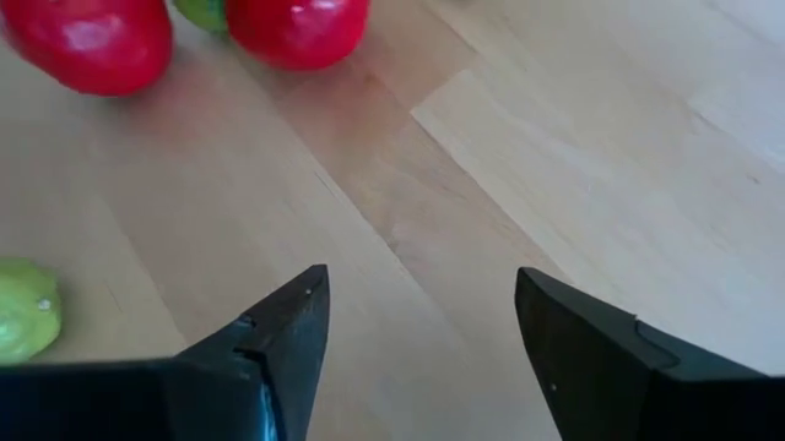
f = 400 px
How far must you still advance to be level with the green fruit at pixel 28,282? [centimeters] 4 centimeters
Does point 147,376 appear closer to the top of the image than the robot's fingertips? no
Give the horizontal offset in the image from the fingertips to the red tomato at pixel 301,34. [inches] left 2 inches
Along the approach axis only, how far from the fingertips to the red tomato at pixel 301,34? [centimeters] 9 centimeters
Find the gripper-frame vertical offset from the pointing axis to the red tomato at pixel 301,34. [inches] up 3 inches
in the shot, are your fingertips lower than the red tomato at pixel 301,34 yes
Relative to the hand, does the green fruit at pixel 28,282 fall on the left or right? left
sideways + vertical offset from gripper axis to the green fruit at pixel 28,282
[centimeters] left 16 centimeters and down 2 centimeters
